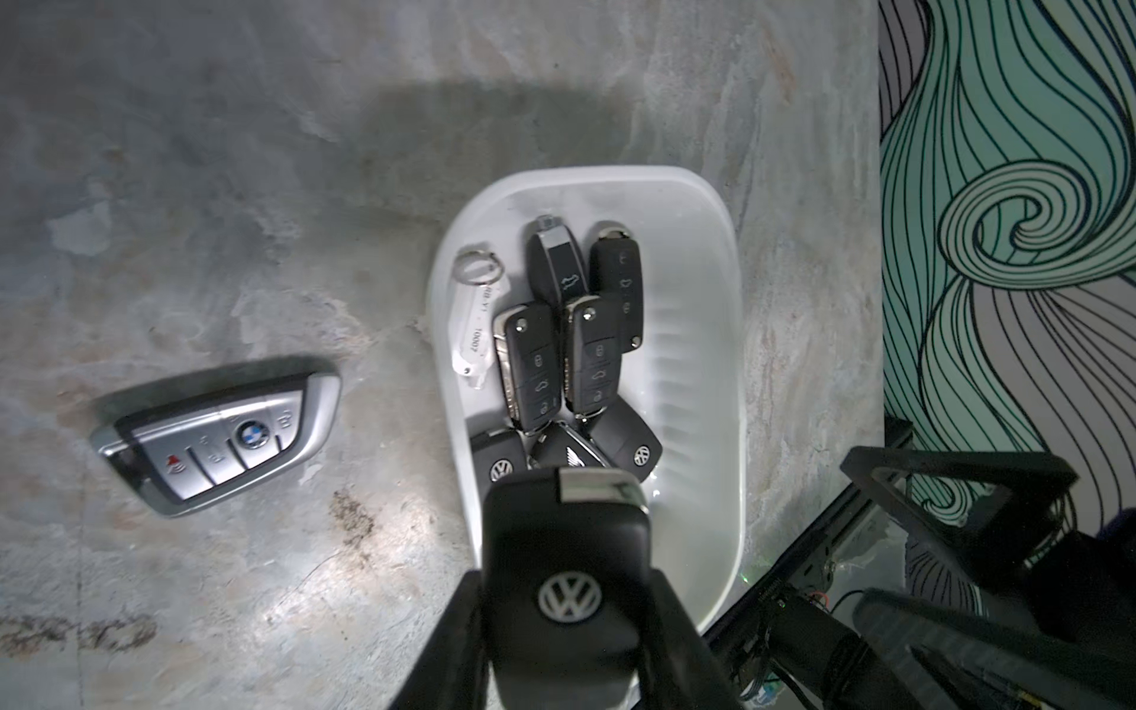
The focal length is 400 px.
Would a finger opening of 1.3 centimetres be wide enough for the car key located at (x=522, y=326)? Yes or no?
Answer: No.
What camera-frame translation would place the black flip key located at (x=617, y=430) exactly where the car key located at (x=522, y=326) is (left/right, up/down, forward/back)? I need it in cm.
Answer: left: 5, up: 6 and back: 5
